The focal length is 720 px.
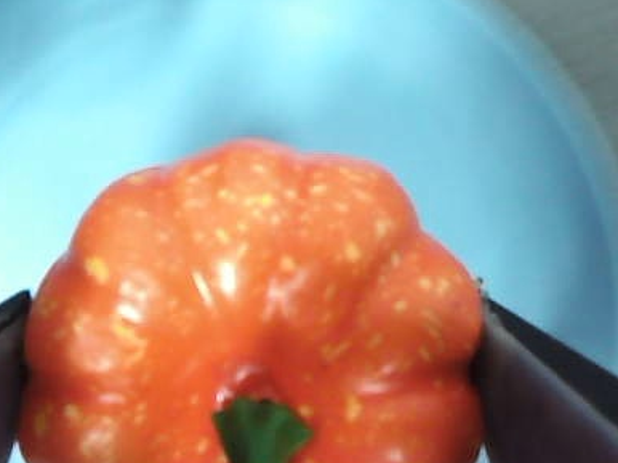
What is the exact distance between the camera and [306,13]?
20.5cm

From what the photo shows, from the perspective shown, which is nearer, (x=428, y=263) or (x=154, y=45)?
(x=428, y=263)

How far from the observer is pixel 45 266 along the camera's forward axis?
196mm

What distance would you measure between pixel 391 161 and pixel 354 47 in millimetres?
35

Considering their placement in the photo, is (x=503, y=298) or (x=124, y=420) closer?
(x=124, y=420)

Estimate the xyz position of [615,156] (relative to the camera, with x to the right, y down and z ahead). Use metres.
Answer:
(0.092, -0.023, 0.227)

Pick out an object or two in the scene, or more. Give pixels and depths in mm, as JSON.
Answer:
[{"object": "plate", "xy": [207, 61], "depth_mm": 206}, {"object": "pumpkin", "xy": [253, 342], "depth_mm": 106}]

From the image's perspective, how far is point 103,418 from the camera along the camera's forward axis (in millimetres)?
102

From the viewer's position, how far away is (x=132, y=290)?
104 millimetres

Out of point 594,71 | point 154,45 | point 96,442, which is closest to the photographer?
point 96,442

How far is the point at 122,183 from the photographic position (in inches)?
4.53

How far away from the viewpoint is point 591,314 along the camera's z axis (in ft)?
0.67

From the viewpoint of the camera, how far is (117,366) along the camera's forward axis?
10.2 centimetres

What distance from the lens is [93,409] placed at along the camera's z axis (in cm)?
10.3

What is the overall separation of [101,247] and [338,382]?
4.0cm

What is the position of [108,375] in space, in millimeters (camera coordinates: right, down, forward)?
(-28, 20, 102)
